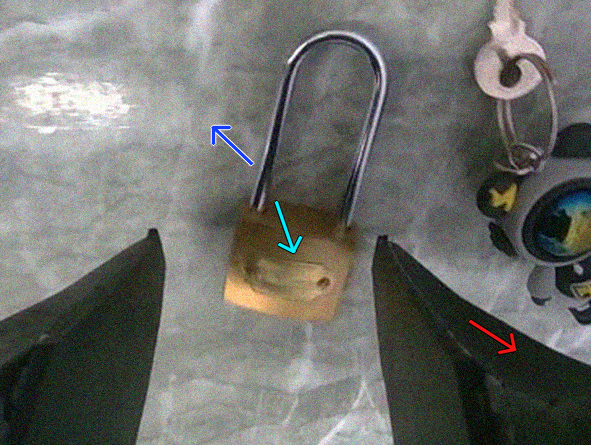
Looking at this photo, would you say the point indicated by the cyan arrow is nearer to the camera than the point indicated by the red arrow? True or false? false
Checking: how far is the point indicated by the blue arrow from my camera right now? approximately 151 mm
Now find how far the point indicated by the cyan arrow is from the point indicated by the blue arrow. approximately 35 mm
